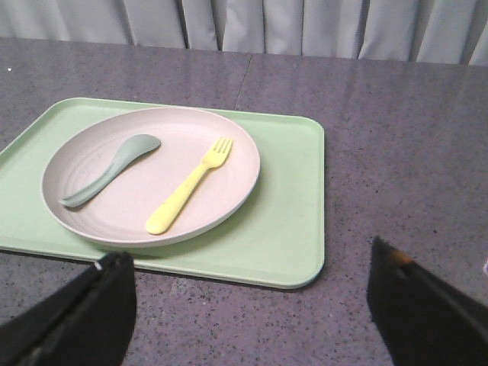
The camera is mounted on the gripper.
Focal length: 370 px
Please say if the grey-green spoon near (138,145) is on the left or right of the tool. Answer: left
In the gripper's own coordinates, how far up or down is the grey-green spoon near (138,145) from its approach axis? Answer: 5.6 cm down
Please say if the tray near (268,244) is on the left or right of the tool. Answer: right
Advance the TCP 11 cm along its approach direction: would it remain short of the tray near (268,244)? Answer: yes
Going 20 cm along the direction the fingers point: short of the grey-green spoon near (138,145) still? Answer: yes
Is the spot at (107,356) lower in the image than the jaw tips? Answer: yes
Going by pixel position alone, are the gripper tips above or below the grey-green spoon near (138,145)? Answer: below
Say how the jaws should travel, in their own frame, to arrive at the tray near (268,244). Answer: 2.1 cm right, 11.5 cm down, 21.0 cm forward
